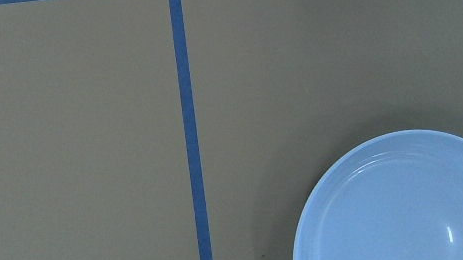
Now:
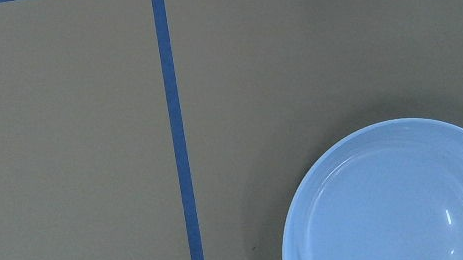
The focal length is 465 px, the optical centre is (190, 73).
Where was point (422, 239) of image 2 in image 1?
[428, 250]
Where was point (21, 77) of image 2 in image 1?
[37, 77]
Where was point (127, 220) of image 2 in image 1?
[138, 224]
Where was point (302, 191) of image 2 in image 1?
[313, 199]
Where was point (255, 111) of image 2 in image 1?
[268, 118]
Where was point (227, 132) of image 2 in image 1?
[240, 138]
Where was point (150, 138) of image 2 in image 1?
[163, 142]
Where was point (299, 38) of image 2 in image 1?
[312, 48]
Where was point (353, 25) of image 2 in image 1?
[365, 38]
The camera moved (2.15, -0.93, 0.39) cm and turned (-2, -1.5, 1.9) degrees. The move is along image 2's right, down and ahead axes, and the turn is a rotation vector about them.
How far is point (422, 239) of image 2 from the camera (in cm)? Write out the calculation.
In image 1: (428, 250)
Lens distortion: small
Corrected for the turn = (428, 250) rotated by (2, 1.5, -1.9) degrees = (446, 226)
Shift in x = 446 − 422 = 24 px
Pixels from centre = 446 − 190 = 256 px
Depth = (focal length × move right − pixels from centre × move ahead) / shift = (465 × 2.15 − 256 × 0.39) / 24 = (999.75 − 99.84) / 24 = 899.91 / 24 = 37.5 cm
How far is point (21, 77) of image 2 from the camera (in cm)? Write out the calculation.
In image 1: (37, 77)
Lens distortion: small
Corrected for the turn = (37, 77) rotated by (2, 1.5, -1.9) degrees = (50, 66)
Shift in x = 50 − 21 = 29 px
Pixels from centre = 50 − 190 = -140 px
Depth = (focal length × move right − pixels from centre × move ahead) / shift = (465 × 2.15 − (-140) × 0.39) / 29 = (999.75 − (-54.6)) / 29 = 1054.35 / 29 = 36.4 cm
